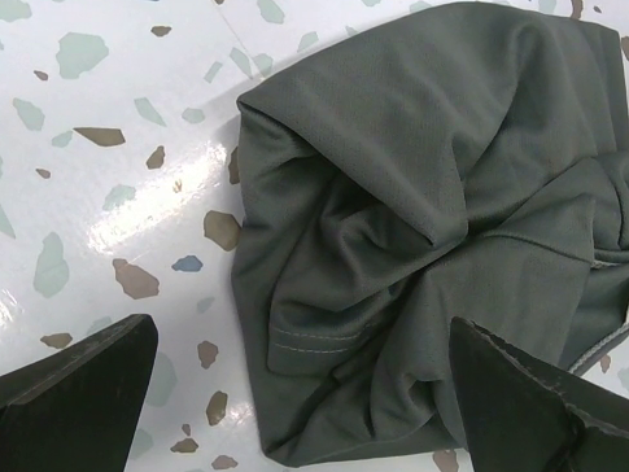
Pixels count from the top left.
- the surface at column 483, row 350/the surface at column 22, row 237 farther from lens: The surface at column 22, row 237
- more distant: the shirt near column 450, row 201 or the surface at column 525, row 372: The shirt near column 450, row 201
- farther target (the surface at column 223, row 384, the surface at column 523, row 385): The surface at column 223, row 384
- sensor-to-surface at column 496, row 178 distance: 9.0 inches
